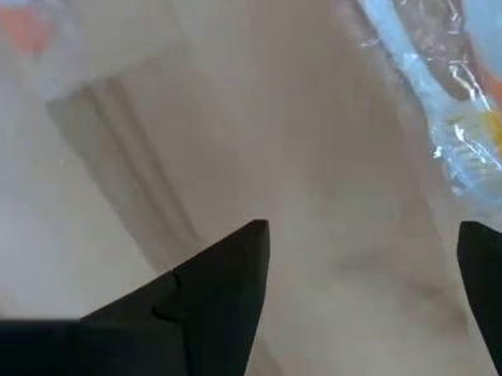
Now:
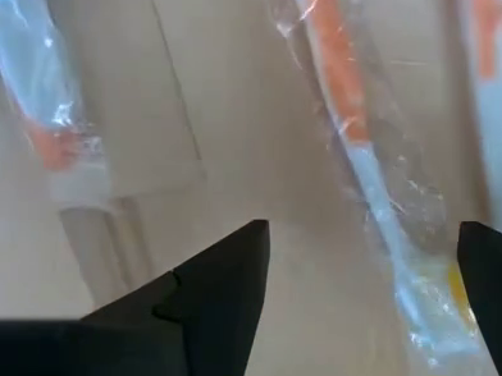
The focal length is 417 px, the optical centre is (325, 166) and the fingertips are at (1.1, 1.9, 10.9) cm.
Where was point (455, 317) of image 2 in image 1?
[501, 169]
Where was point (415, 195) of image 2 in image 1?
[441, 37]
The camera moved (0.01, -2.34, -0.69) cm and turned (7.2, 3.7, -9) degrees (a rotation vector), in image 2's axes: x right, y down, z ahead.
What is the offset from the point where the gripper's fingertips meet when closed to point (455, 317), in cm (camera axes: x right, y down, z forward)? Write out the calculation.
In image 1: (501, 169)
Lens distortion: small
With the camera's turn undone = (501, 169) rotated by (-7.2, -3.7, 9) degrees = (465, 246)
Disparity in y = 246 - 317 = -71 px
Pixels from centre = 246 - 166 = 80 px
Depth = (focal length * move down - pixels from centre * move ahead) / disparity = (417 * (-2.34) - 80 * (-0.69)) / (-71) = (-975.78 - (-55.2)) / (-71) = -920.58 / (-71) = 13.0 cm
Right of the camera = (x - centre x) * depth / focal length = (455 - 325) * 13.0 / 417 = 4.1 cm
Down from the camera = (y - centre y) * depth / focal length = (317 - 166) * 13.0 / 417 = 4.7 cm
From the fingertips = (right, down, depth) - fingertips = (4.1, 4.7, 13.0) - (1.1, 1.9, 10.9) = (3.0, 2.8, 2.1) cm
Would the fingertips close on that exact spot? no
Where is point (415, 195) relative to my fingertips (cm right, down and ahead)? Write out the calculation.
In image 1: (441, 37)
Lens distortion: small
With the camera's turn undone = (441, 37) rotated by (-7.2, -3.7, 9) degrees = (424, 111)
Disparity in y = 111 - 195 = -84 px
Pixels from centre = 111 - 166 = -55 px
Depth = (focal length * move down - pixels from centre * move ahead) / disparity = (417 * (-2.34) - (-55) * (-0.69)) / (-84) = (-975.78 - 37.95) / (-84) = -1013.73 / (-84) = 12.1 cm
Right of the camera = (x - centre x) * depth / focal length = (415 - 325) * 12.1 / 417 = 2.6 cm
Down from the camera = (y - centre y) * depth / focal length = (195 - 166) * 12.1 / 417 = 0.8 cm
From the fingertips = (right, down, depth) - fingertips = (2.6, 0.8, 12.1) - (1.1, 1.9, 10.9) = (1.5, -1.1, 1.2) cm
Would the fingertips close on that exact spot? maybe
